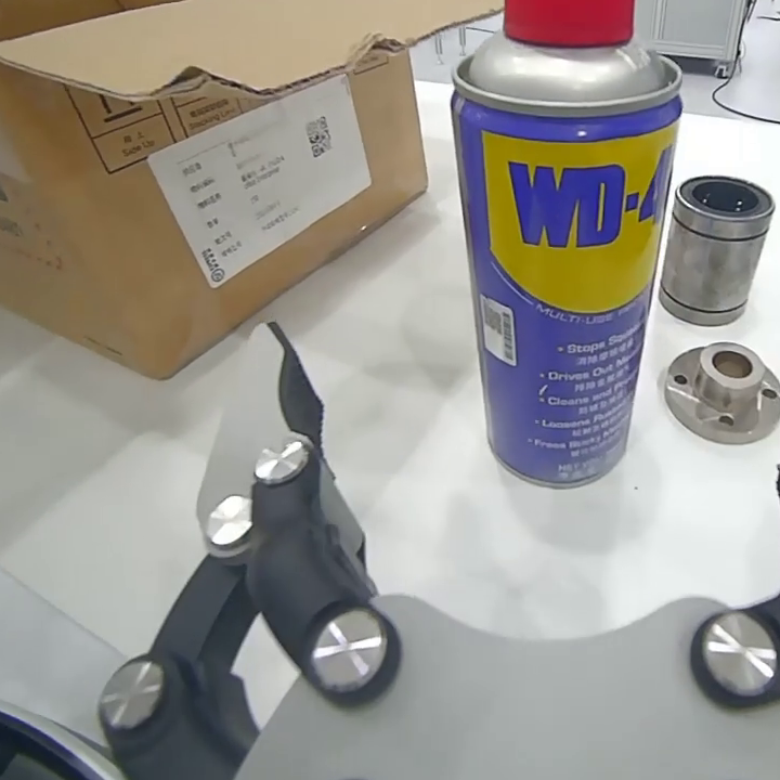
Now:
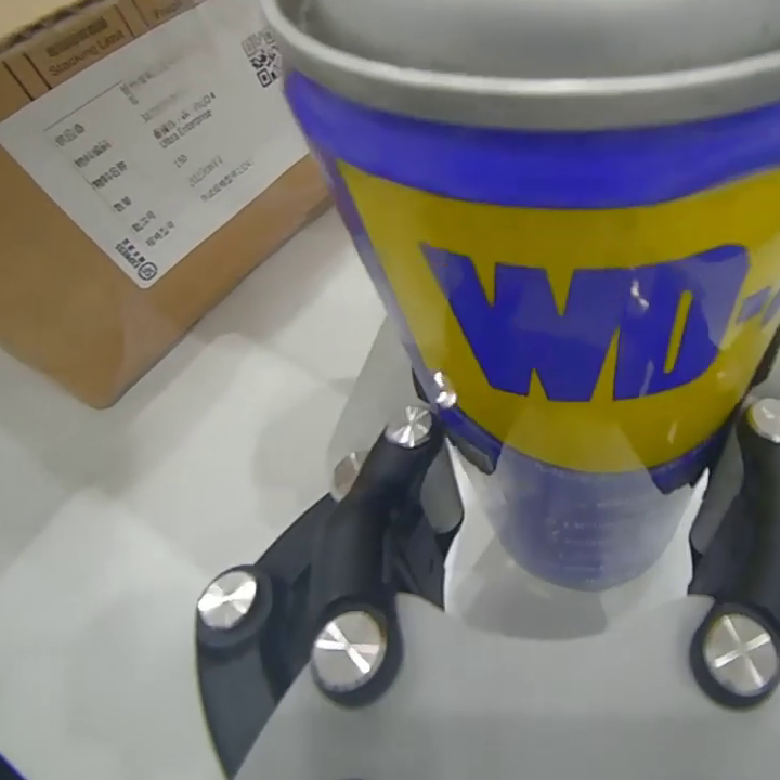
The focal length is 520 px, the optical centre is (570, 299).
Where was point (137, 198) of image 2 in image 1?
[222, 220]
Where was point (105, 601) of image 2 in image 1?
[164, 504]
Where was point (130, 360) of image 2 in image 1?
[191, 342]
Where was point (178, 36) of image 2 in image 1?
[268, 116]
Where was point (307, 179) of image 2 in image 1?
[334, 227]
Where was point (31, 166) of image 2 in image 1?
[165, 185]
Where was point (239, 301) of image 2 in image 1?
[274, 311]
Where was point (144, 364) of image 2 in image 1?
[199, 349]
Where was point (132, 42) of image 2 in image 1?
[241, 116]
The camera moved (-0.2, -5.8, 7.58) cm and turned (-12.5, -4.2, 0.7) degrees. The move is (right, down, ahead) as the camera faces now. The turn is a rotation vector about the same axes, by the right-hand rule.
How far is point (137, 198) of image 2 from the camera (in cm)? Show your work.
In image 1: (222, 220)
Lens distortion: too large to triangulate
Estimated depth: about 18.2 cm
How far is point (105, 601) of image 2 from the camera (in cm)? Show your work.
In image 1: (164, 504)
Lens distortion: too large to triangulate
Estimated depth: about 15.4 cm
